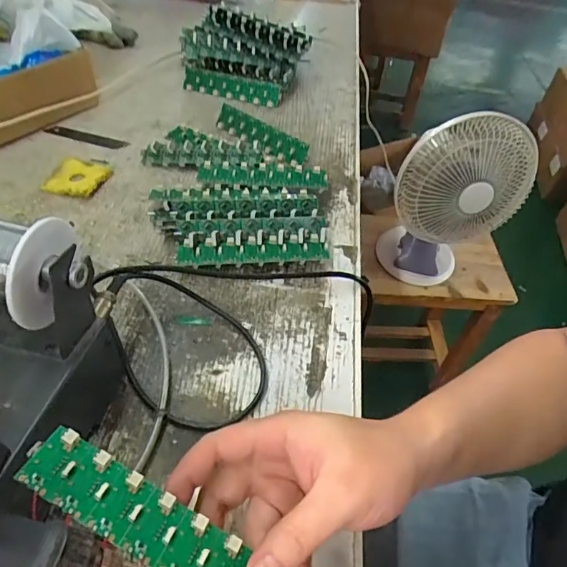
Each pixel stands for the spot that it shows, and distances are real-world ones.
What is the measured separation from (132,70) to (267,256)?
41.5 centimetres

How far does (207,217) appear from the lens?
0.433 meters

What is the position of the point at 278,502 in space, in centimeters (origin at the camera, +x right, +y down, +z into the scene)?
(-0.3, 12.5, 26.6)

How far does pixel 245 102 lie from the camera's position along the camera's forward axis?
0.620 m

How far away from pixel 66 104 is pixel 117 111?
60mm

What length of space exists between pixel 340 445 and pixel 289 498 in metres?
0.050

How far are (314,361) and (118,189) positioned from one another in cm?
28.5

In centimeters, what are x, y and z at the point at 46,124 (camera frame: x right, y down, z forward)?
(-28.0, -18.8, 54.9)

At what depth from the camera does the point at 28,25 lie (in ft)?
1.731

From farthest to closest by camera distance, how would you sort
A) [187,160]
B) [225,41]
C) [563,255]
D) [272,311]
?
[563,255]
[225,41]
[187,160]
[272,311]

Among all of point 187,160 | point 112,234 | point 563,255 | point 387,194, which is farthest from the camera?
point 563,255

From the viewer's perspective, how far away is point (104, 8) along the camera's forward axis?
732 mm

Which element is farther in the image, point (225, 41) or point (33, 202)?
point (225, 41)

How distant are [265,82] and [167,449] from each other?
18.89 inches

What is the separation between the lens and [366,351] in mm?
1095

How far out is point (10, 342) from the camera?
28.3 centimetres

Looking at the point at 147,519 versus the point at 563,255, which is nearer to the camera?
the point at 147,519

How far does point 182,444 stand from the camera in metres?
0.321

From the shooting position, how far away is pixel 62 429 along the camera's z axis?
0.241 meters

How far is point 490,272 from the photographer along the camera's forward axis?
89.4 centimetres

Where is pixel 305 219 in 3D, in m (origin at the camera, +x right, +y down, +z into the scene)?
(0.020, -0.060, 0.432)

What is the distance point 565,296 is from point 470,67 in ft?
4.400
